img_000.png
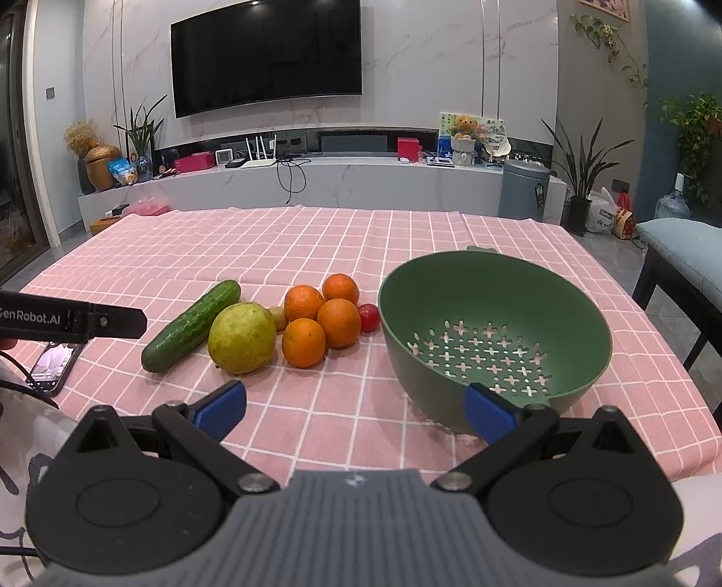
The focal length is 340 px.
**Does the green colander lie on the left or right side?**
right

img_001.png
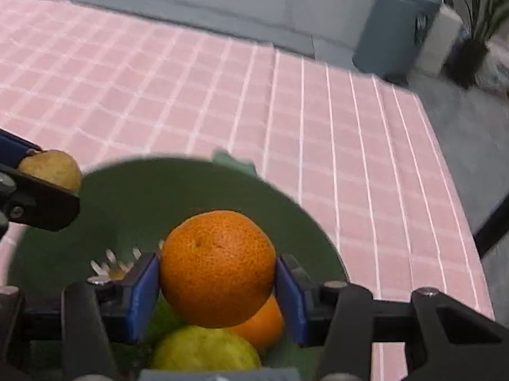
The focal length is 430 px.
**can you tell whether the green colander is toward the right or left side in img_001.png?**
left

